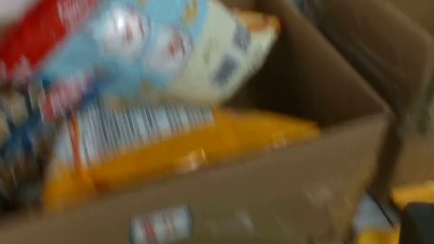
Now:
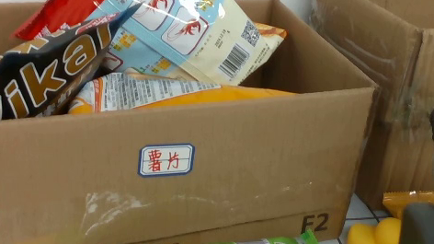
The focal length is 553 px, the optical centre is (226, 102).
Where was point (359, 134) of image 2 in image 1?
[370, 164]
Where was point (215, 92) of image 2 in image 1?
[208, 129]
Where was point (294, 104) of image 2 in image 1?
[301, 155]
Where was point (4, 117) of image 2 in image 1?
out of view
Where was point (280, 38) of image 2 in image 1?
[274, 32]
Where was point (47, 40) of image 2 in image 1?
[7, 126]
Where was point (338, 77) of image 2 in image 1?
[344, 91]
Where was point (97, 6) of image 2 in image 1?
[59, 41]
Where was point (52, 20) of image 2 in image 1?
[10, 57]
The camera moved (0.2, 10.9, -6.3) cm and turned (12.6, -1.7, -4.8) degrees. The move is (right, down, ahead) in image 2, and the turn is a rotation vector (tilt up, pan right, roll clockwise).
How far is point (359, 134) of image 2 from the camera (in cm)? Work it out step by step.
Match in image 1: (370, 164)
Lens distortion: small
Without the rotation = (370, 164) rotated by (-12.6, 1.7, 4.8) degrees = (385, 307)
Disparity in y = 307 - 134 = 173 px
Pixels from centre = 307 - 102 = 205 px
Depth = (focal length * move down - pixels from centre * move ahead) / disparity = (553 * 10.9 - 205 * (-6.3)) / 173 = (6027.7 - (-1291.5)) / 173 = 7319.2 / 173 = 42.3 cm
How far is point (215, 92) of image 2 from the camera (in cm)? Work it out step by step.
Match in image 1: (208, 129)
Lens distortion: small
Without the rotation = (208, 129) rotated by (-12.6, 1.7, 4.8) degrees = (217, 253)
Disparity in y = 253 - 92 = 161 px
Pixels from centre = 253 - 102 = 151 px
Depth = (focal length * move down - pixels from centre * move ahead) / disparity = (553 * 10.9 - 151 * (-6.3)) / 161 = (6027.7 - (-951.3)) / 161 = 6979 / 161 = 43.3 cm
